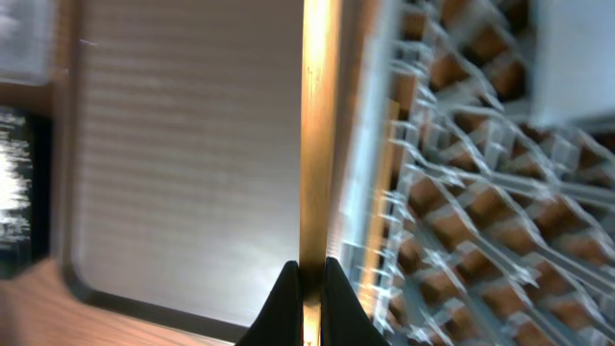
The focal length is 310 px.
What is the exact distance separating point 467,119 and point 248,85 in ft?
0.660

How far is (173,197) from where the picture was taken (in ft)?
1.082

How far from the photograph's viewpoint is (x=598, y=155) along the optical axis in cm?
24.6

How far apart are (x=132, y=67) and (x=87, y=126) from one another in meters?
0.084

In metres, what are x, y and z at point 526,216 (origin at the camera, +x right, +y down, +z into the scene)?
(0.190, 0.039, 0.265)

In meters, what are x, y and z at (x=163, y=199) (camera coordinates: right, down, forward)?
(-0.150, 0.030, 0.332)

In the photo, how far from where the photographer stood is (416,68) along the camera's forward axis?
0.266 m

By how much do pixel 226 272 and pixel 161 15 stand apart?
0.272 m

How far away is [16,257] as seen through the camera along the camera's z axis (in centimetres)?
35.9

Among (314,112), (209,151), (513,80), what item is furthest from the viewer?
(209,151)

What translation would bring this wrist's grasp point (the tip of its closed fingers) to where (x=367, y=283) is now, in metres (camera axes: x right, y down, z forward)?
(0.058, 0.067, 0.190)

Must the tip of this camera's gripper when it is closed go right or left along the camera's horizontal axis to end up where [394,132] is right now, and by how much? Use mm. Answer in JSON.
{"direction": "right", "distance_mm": 79}

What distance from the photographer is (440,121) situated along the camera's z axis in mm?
265

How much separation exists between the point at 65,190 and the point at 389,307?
368 mm

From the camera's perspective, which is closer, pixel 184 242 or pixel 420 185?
pixel 420 185

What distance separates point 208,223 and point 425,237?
0.215 m

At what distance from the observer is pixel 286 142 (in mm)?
302

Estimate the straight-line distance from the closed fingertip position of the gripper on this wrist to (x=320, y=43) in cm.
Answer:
6.8

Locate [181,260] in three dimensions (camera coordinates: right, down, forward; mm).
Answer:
(-133, 96, 335)

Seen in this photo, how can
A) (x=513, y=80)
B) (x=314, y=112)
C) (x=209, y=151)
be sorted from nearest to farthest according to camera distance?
(x=314, y=112)
(x=513, y=80)
(x=209, y=151)

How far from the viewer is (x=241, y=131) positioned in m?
0.310

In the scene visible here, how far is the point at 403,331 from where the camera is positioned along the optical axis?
29.2 centimetres

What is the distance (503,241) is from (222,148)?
27.4 cm

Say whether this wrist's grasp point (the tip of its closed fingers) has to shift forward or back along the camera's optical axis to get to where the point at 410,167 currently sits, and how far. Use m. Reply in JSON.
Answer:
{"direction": "forward", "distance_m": 0.179}

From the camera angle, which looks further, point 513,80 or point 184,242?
point 184,242

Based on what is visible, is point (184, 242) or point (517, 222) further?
point (184, 242)

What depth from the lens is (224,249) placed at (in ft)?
1.064
